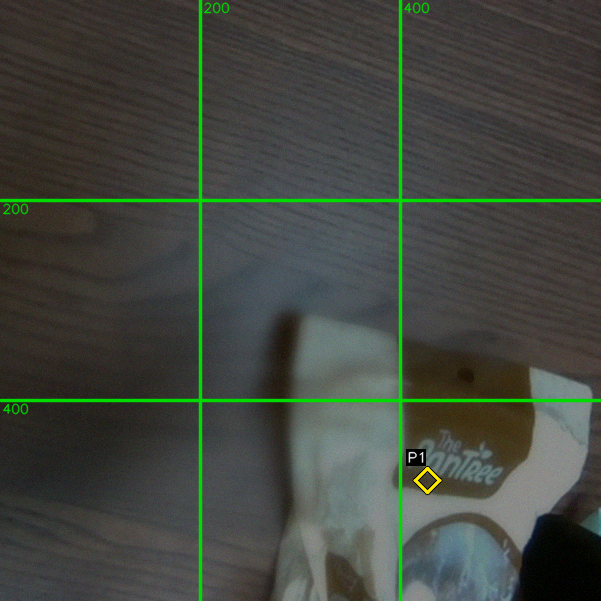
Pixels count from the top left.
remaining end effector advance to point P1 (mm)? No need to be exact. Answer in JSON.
{"result_mm": 119}
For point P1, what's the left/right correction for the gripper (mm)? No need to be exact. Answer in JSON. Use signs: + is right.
{"right_mm": 82}
